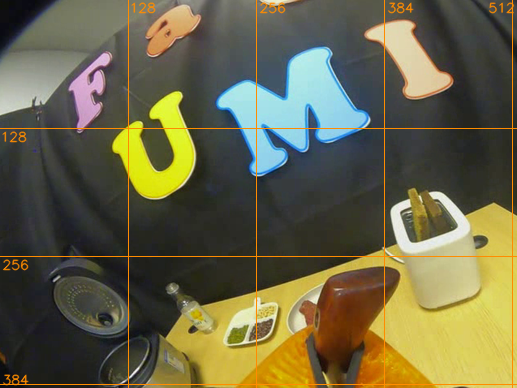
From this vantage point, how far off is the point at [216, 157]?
740 millimeters.
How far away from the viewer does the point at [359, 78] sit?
594 millimeters.
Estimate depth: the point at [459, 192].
567 millimeters.
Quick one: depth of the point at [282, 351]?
99 millimeters.
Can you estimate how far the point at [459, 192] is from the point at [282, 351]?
727 millimeters.
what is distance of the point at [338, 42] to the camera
590 millimeters.
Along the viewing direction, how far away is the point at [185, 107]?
738 millimeters.
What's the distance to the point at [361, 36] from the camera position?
568 millimeters.
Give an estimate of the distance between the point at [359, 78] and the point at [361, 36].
163 millimeters.
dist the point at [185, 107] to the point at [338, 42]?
486 millimeters.
